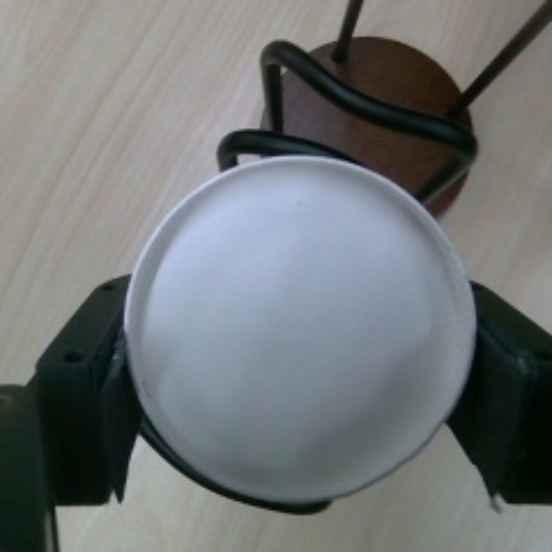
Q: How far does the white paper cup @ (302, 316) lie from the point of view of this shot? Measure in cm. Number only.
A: 8.2
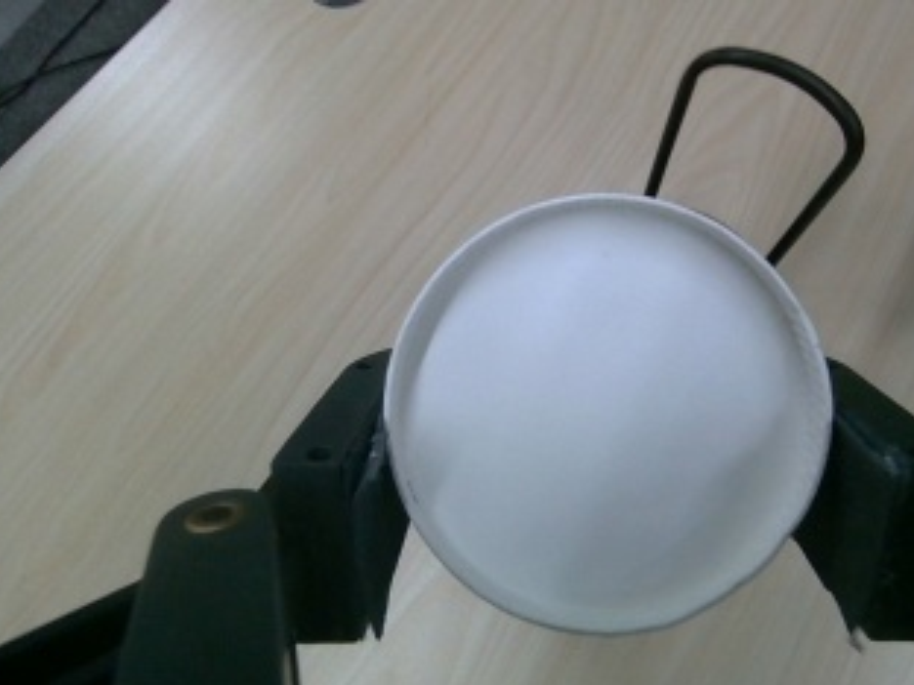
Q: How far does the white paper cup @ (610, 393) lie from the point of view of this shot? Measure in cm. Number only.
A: 8.3
